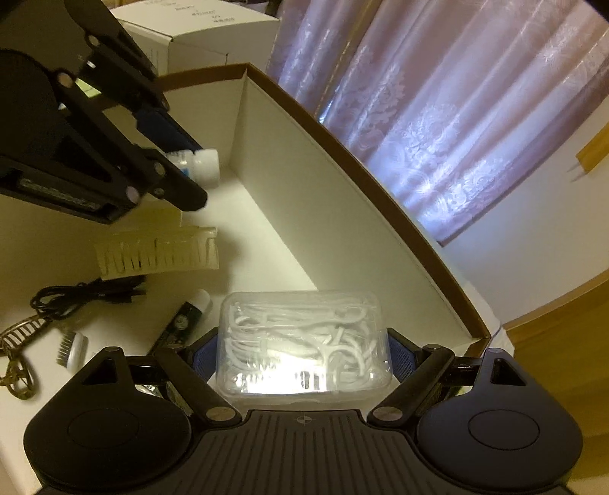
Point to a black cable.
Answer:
[88,297]

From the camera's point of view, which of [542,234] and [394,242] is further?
[542,234]

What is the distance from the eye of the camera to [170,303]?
0.195m

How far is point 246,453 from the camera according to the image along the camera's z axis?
4.5 centimetres

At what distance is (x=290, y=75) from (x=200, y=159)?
4.593 feet

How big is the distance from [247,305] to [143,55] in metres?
0.155

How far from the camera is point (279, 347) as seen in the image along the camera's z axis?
12.1 centimetres

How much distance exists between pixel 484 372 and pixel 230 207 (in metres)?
0.231

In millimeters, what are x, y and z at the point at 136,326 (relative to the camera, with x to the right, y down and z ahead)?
(-121, 45, 179)

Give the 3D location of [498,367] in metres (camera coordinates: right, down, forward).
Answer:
(0.063, 0.033, 0.072)

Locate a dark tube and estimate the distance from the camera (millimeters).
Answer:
(182, 320), 183 millimeters

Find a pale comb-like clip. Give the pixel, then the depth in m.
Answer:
[156,255], 0.169 m

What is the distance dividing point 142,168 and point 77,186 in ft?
0.118

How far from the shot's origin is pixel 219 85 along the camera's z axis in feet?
0.583

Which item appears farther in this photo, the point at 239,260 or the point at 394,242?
the point at 239,260

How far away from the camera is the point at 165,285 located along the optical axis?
20.0 centimetres

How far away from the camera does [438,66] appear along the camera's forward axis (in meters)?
0.805

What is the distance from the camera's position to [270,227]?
0.251 m

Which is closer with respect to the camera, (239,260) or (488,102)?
(239,260)

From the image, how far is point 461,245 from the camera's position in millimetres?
1017
